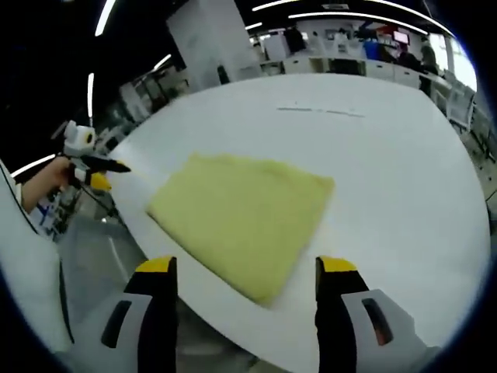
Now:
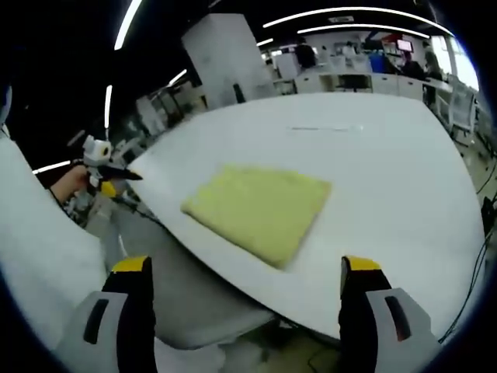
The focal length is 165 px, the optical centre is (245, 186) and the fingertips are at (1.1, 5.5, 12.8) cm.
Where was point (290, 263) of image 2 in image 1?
[278, 298]
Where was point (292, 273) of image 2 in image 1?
[281, 311]
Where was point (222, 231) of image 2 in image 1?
[189, 246]
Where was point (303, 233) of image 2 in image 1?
[297, 255]
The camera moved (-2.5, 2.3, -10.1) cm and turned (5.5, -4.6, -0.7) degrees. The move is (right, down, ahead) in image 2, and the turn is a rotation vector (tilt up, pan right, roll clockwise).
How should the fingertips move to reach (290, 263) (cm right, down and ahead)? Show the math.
Same point in image 1: (278, 298)
Lens distortion: too large to triangulate
Depth ≈ 25.0 cm
Right of the camera ≈ 7.5 cm
Down from the camera ≈ 12.9 cm
From the fingertips = (right, down, depth) − fingertips = (7.5, 12.9, 25.0) − (1.1, 5.5, 12.8) = (6.4, 7.4, 12.2) cm
Between the fingers? no
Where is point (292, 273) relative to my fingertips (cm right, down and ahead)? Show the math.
Same point in image 1: (281, 311)
Lens distortion: too large to triangulate
Depth ≈ 23.6 cm
Right of the camera ≈ 7.6 cm
Down from the camera ≈ 14.1 cm
From the fingertips = (right, down, depth) − fingertips = (7.6, 14.1, 23.6) − (1.1, 5.5, 12.8) = (6.5, 8.6, 10.8) cm
Between the fingers? no
